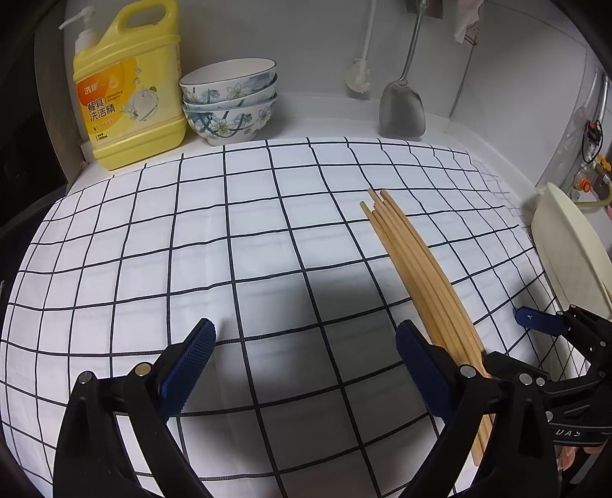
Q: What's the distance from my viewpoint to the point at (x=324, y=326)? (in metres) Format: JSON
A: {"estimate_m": 0.13}
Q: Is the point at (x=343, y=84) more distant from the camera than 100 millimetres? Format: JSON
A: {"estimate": true}
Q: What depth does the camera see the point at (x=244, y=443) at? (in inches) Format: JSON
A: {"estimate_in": 3}
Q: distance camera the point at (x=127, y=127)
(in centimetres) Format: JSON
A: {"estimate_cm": 18}
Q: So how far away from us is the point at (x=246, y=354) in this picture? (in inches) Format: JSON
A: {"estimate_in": 5}
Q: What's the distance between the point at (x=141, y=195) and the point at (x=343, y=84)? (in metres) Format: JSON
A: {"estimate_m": 0.34}
